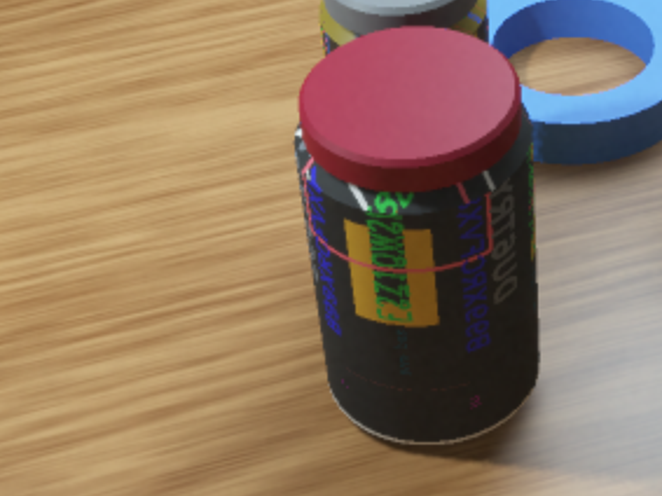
From where this photo was taken, how far away is the point at x=576, y=209? Roughly is fine.
0.80 metres
How far off is the jar at x=422, y=232 from whoever took this picture? Roughly is fine.
0.63 metres
How much farther from the viewer is the point at x=230, y=92 than the point at x=99, y=408? Roughly is fine.
0.14 metres
The point at x=576, y=209 from the jar at x=422, y=232, distance? Roughly is fine.
0.19 metres
